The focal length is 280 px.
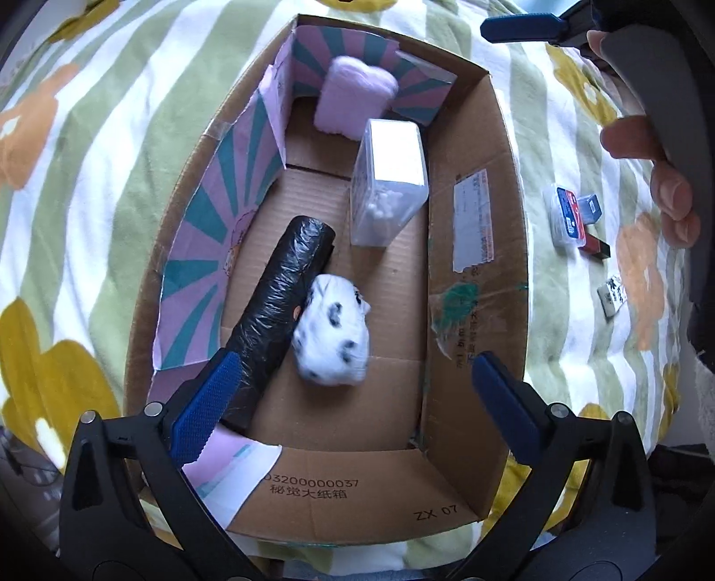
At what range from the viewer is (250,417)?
14.8 cm

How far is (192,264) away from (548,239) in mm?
339

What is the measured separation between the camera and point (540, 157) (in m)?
0.285

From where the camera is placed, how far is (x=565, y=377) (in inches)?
9.20

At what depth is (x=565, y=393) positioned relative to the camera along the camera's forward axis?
22.0cm

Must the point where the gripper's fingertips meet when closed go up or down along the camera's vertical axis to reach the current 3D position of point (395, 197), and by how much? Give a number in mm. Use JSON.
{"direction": "up", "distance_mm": 76}

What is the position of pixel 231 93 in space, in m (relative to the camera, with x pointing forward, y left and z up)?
(0.105, 0.063, 0.090)

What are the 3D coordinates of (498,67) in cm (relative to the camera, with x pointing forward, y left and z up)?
(27.1, -20.1, 29.5)

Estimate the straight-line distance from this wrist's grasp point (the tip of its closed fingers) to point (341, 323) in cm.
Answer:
3.0

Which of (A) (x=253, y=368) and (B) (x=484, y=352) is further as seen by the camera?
(A) (x=253, y=368)

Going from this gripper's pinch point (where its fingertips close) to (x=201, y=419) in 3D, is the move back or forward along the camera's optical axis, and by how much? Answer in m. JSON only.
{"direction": "back", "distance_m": 0.060}

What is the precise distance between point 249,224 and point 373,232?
0.087 meters

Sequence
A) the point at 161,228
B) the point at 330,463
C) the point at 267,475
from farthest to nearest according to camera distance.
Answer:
the point at 330,463, the point at 267,475, the point at 161,228

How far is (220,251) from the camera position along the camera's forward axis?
14.7 cm

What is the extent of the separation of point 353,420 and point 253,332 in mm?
93

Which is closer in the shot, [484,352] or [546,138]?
[484,352]

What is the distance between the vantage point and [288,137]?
20.8cm

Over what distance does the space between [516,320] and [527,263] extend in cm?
3.0

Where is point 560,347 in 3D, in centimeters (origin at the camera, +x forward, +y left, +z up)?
(24.7, -23.4, -8.4)

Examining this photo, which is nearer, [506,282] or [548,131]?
[506,282]

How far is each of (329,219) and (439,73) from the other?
0.502ft

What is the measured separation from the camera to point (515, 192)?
13.4 cm

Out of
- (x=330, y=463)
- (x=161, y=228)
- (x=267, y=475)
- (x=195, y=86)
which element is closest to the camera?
(x=161, y=228)

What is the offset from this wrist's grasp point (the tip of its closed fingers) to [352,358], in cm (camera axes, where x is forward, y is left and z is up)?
(2.1, 0.2, -1.3)

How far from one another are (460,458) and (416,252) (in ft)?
0.506

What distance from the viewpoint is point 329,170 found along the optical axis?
21.4 centimetres

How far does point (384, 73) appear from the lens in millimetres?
165
